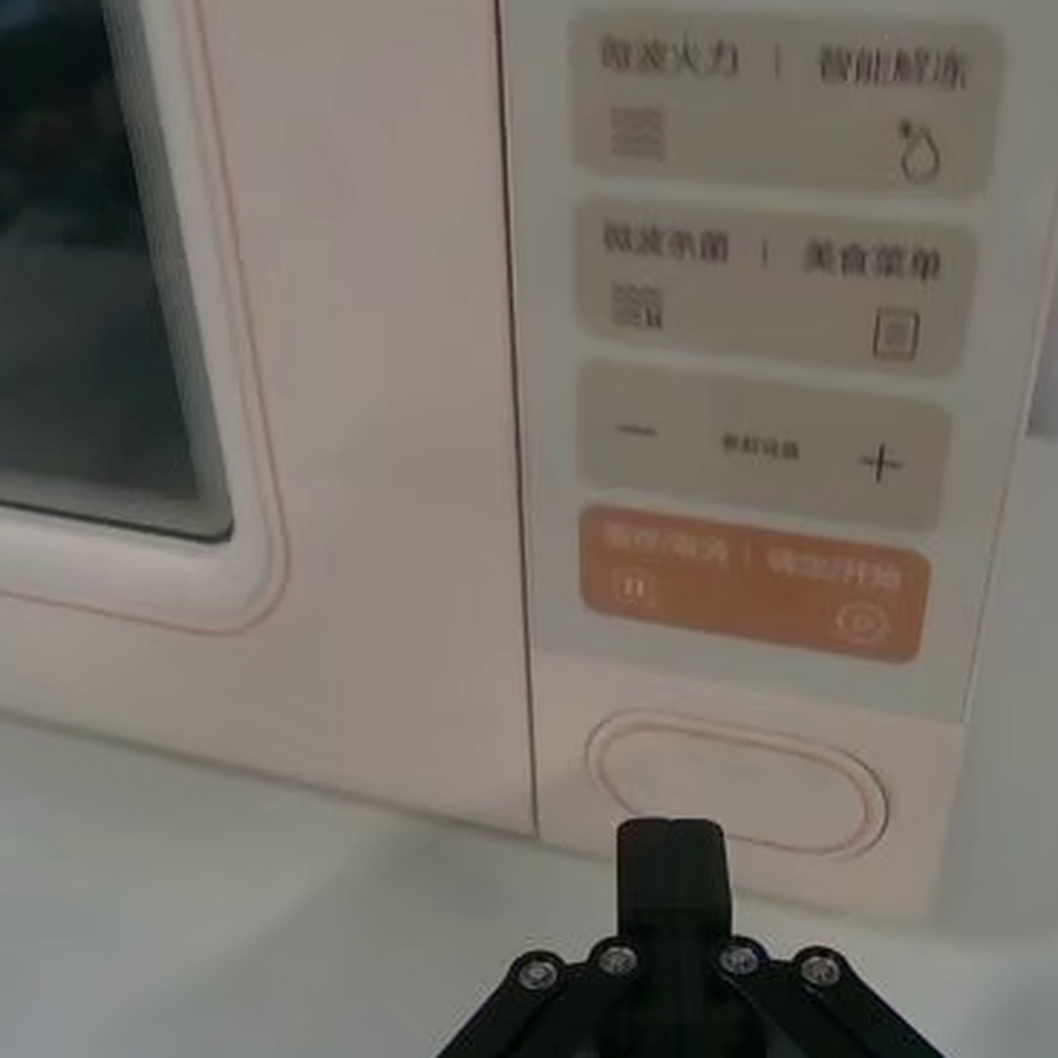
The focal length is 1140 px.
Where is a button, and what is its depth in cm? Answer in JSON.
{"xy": [776, 448], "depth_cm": 17.5}
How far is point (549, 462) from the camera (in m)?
0.189
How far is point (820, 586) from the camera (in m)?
0.185
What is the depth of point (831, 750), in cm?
20.1
